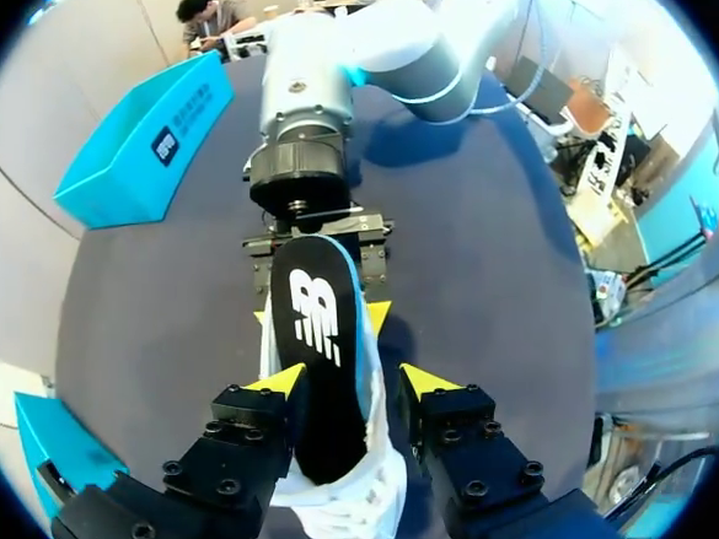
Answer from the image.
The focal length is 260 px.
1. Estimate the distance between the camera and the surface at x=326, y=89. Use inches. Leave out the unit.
7.6
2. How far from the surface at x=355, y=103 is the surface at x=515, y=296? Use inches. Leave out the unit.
16.2
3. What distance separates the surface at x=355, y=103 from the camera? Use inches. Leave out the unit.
16.0
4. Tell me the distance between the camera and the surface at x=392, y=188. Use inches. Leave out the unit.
12.8
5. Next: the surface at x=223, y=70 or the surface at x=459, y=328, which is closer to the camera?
surface at x=459, y=328
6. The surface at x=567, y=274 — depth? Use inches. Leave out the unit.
10.5
